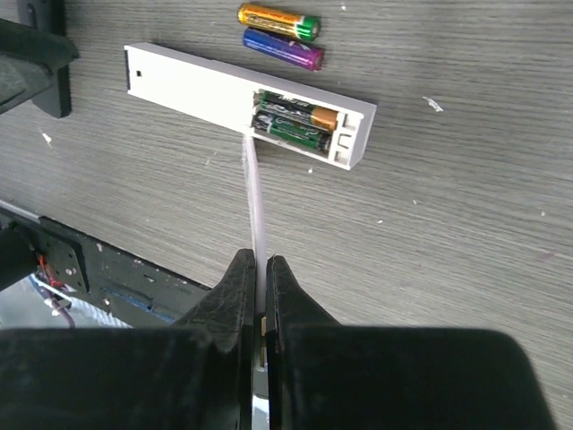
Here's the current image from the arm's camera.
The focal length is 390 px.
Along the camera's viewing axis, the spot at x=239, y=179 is 10 inches out.
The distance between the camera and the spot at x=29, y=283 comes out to 21 inches.
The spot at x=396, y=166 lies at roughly 8 inches from the camera.
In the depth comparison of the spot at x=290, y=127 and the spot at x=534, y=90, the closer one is the spot at x=534, y=90.
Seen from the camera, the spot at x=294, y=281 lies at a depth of 4 inches.
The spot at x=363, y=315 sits 10 inches from the camera.
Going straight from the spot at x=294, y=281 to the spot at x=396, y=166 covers 5 inches.
